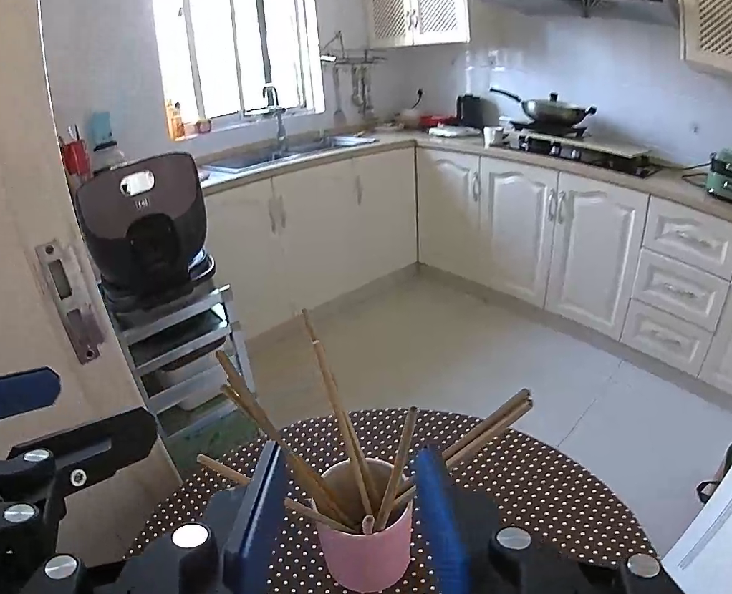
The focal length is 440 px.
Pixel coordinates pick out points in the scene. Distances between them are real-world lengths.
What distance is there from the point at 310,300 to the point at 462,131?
121.6 centimetres

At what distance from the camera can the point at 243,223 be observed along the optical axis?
1682 millimetres

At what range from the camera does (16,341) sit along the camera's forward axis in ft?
1.092

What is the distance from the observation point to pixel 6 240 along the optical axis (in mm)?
306

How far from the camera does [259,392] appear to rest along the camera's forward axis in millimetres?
1643

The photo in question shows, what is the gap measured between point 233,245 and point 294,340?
1.712ft

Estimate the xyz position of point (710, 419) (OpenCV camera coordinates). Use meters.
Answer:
(1.349, 0.424, 1.278)

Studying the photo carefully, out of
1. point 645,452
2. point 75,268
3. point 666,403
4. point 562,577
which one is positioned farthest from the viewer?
point 666,403

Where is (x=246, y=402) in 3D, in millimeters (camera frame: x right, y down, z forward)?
(-82, 72, 290)

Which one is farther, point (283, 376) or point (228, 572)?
point (283, 376)

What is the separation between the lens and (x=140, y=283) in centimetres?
85.7

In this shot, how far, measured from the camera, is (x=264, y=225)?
5.733ft

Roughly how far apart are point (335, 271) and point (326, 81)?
118.9cm

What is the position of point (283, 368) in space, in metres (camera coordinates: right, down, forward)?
(-0.338, 0.291, 1.768)

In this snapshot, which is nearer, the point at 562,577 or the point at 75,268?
the point at 562,577

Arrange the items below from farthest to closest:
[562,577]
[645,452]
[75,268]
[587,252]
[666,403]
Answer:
1. [587,252]
2. [666,403]
3. [645,452]
4. [75,268]
5. [562,577]

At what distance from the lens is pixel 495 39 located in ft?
6.831

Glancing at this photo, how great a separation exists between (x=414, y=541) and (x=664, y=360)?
1658mm

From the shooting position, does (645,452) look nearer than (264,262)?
Yes

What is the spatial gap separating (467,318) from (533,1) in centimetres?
155.1

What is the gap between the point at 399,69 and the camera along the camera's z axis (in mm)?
2634

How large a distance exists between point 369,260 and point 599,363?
3.955 feet

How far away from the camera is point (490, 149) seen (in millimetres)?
1884
